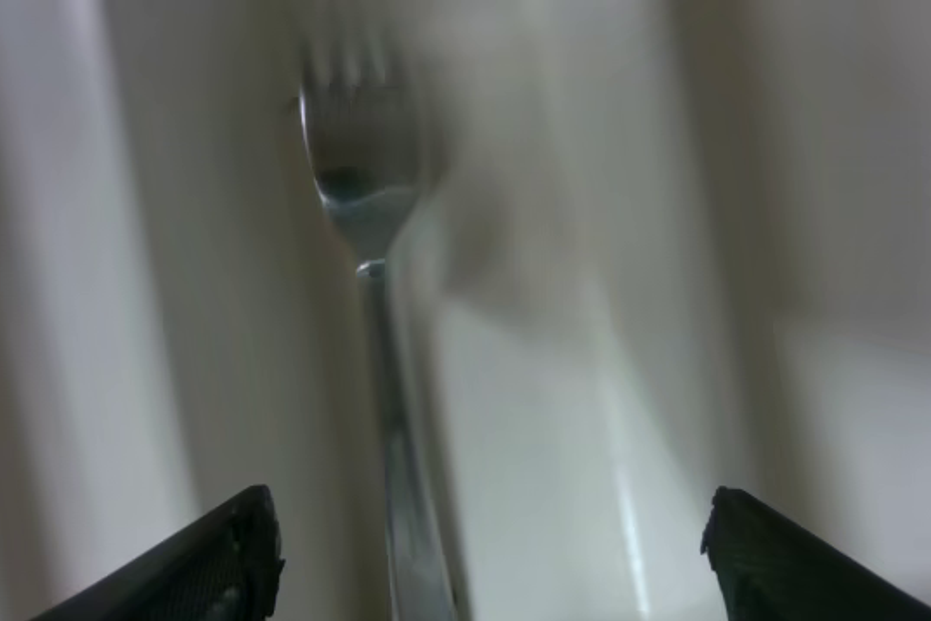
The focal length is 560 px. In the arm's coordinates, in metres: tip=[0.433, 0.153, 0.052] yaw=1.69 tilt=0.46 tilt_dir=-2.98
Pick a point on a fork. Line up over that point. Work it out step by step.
Fork: at (359, 106)
Going straight down, the gripper lands at: (495, 446)
Offset right in the picture ≈ -0.037 m
Offset up in the picture ≈ 0.092 m
Picture right, in the arm's axes = (cos(yaw), sin(yaw)) = (cos(1.69), sin(1.69)) = (-0.119, 0.993)
Picture up, in the arm's axes = (-sin(yaw), cos(yaw)) = (-0.993, -0.119)
Move = offset right · picture right + offset up · picture up = -0.037 · (-0.119, 0.993) + 0.092 · (-0.993, -0.119) = (-0.087, -0.048) m
New position = tip + move = (0.433, 0.153) + (-0.087, -0.048) = (0.346, 0.105) m
Distance to move = √((-0.087)² + (-0.048)²) = 0.099 m
Lined up already (within 0.02 m)? 0.099 ≥ 0.02, so no
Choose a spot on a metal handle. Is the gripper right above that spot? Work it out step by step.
Metal handle: at (416, 547)
Going straight down, the gripper lands at: (495, 446)
Offset right in the picture ≈ -0.021 m
Offset up in the picture ≈ -0.028 m
Picture right, in the arm's axes = (cos(yaw), sin(yaw)) = (cos(1.69), sin(1.69)) = (-0.119, 0.993)
Picture up, in the arm's axes = (-sin(yaw), cos(yaw)) = (-0.993, -0.119)
Move = offset right · picture right + offset up · picture up = -0.021 · (-0.119, 0.993) + (-0.028) · (-0.993, -0.119) = (0.030, -0.018) m
New position = tip + move = (0.433, 0.153) + (0.030, -0.018) = (0.463, 0.135) m
Distance to move = √(0.030² + (-0.018)²) = 0.035 m
Lined up (within 0.02 m)? 0.035 ≥ 0.02, so no
